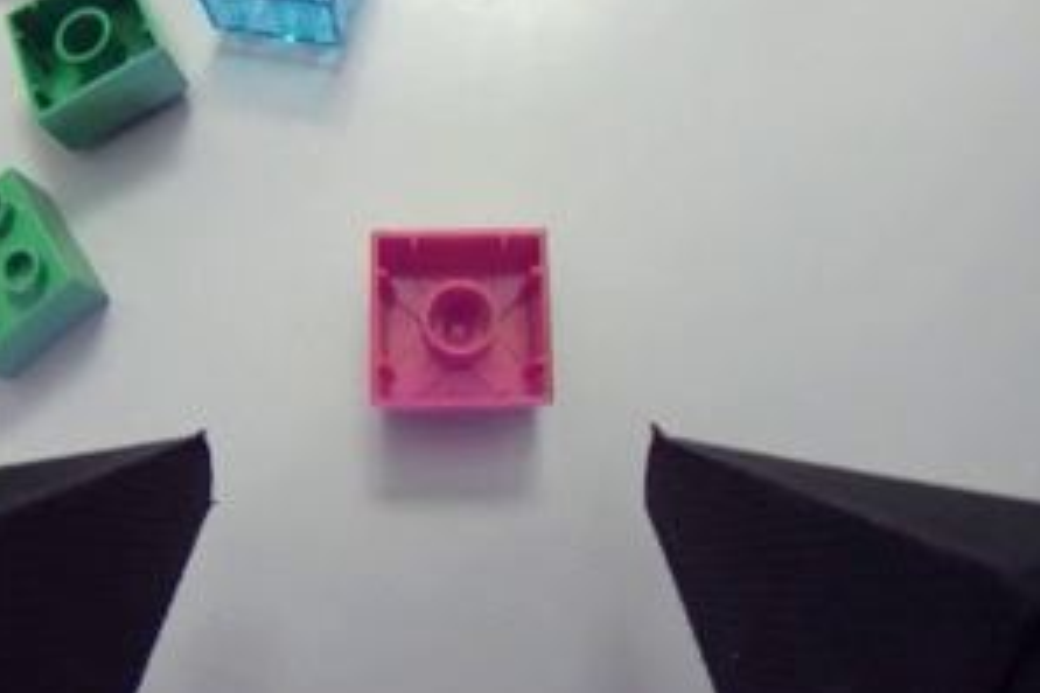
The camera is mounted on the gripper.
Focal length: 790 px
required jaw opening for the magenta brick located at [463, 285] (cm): 3.2
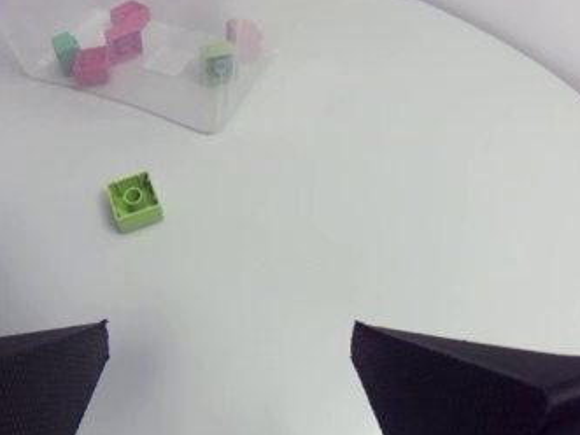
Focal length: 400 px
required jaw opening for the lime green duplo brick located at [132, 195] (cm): 3.1
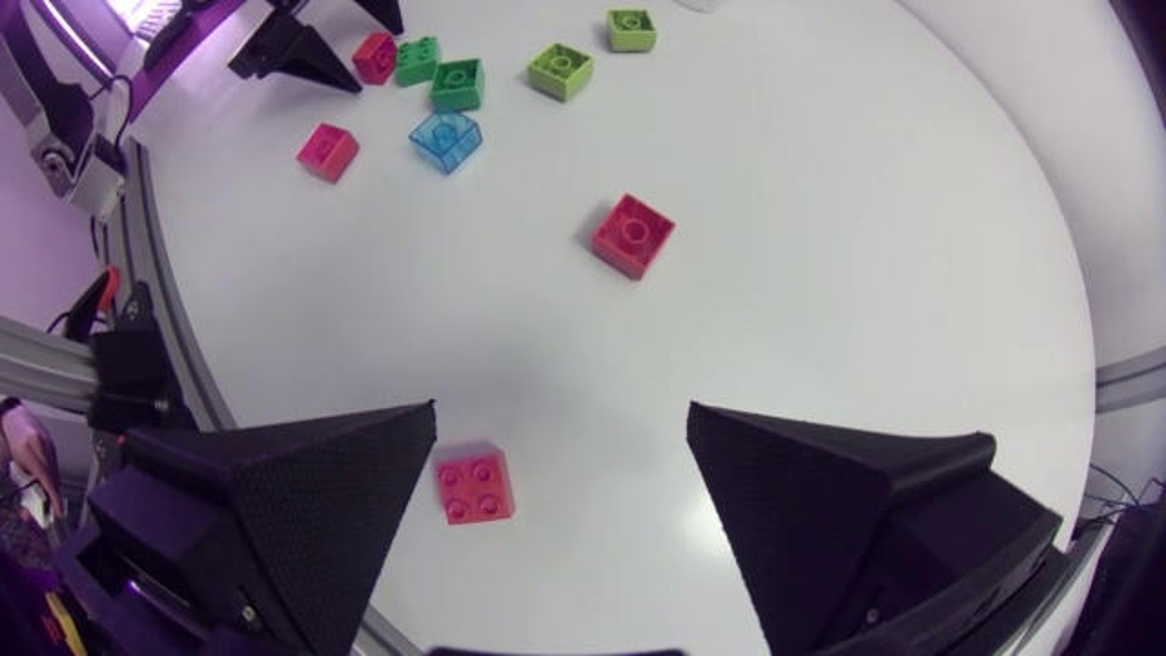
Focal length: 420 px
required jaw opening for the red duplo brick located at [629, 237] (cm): 3.2
